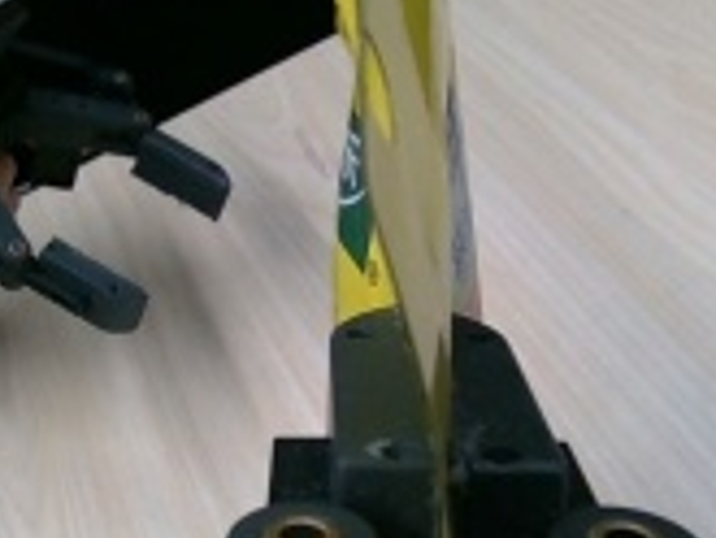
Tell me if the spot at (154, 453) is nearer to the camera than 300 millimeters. No
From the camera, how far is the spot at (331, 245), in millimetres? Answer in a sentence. From the lens, the spot at (331, 245) is about 435 millimeters away.
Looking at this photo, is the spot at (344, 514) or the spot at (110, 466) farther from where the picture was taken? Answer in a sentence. Between the spot at (344, 514) and the spot at (110, 466), the greater distance from the camera belongs to the spot at (110, 466).
